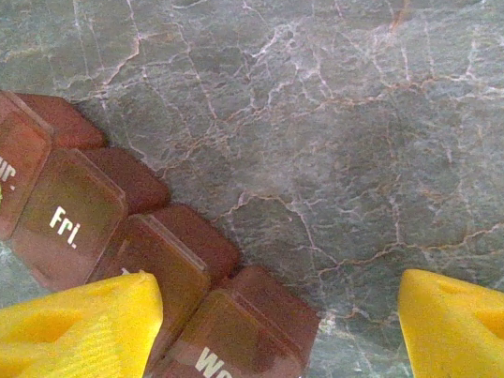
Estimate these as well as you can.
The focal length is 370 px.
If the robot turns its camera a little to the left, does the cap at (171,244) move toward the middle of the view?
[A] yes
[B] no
[A] yes

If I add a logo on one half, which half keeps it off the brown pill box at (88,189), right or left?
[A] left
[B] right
[B] right

